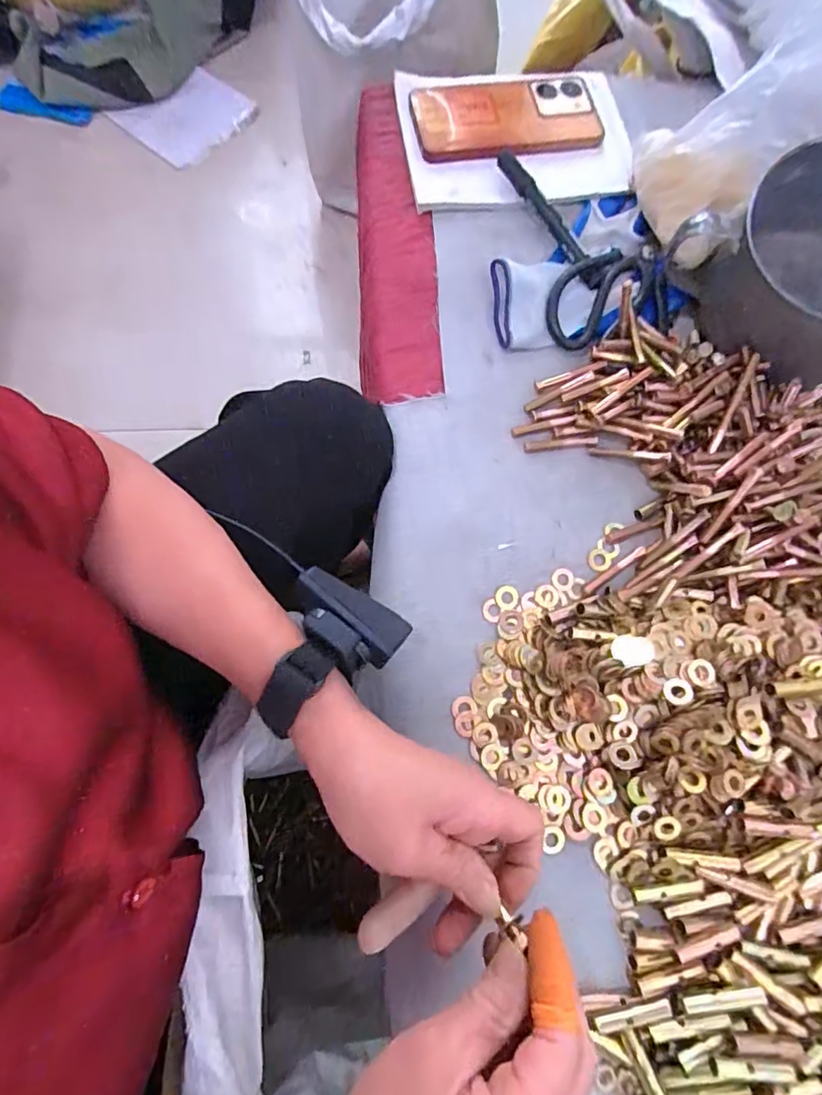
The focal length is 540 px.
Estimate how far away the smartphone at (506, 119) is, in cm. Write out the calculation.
Edges: (414, 127), (596, 109)
True span parallel to the image plane ≈ 16.2 cm
Span in the image = √((596 - 414)² + (127 - 109)²) = 183 px
Depth = focal length · true span / span in the image = 540 · 16.2 / 183 = 47.8 cm
